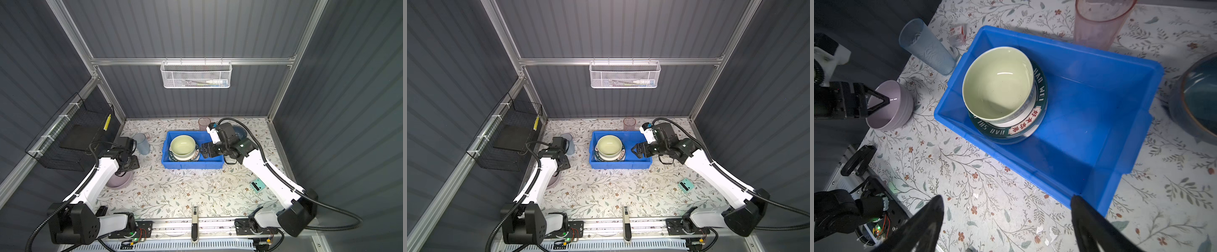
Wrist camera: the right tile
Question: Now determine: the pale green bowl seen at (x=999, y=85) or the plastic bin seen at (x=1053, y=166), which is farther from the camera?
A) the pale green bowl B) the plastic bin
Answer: A)

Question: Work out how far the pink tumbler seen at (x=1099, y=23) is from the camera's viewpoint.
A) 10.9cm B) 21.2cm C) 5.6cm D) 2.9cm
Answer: B)

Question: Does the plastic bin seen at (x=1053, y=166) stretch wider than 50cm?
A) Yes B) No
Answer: B)

